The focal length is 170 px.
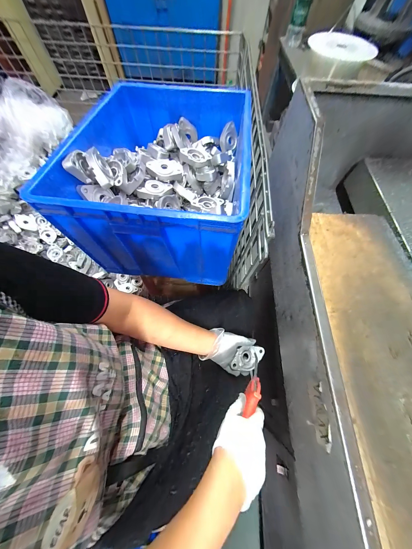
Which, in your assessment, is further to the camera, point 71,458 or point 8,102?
point 8,102

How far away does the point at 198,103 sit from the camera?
0.561 metres

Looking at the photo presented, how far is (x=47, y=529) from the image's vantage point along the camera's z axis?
0.157 m

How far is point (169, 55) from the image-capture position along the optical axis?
2.421 ft

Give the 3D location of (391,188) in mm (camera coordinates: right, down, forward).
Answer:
(451, -209, 424)

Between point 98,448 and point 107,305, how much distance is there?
0.186 metres

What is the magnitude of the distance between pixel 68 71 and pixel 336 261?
1.402 metres

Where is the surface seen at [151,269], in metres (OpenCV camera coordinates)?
(-0.168, -0.015, 0.533)

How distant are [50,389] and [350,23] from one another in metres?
2.645

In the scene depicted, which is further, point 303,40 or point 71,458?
point 303,40

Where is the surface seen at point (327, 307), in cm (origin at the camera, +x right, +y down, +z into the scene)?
(19.5, 5.3, 27.9)

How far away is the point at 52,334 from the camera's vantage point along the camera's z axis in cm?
18.6

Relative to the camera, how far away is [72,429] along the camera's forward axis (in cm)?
18.7

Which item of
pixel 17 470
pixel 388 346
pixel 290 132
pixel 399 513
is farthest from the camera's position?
pixel 290 132

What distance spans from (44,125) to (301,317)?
1.379 metres

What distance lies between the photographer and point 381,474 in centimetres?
20.1

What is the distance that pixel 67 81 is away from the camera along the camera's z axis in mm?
868

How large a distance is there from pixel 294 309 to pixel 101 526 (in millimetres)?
486

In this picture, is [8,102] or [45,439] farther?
[8,102]

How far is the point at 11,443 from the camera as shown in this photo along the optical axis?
14.0cm

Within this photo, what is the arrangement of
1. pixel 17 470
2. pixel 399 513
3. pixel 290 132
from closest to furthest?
pixel 17 470, pixel 399 513, pixel 290 132

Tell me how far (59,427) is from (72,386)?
0.115 feet

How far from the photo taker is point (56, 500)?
0.167 meters
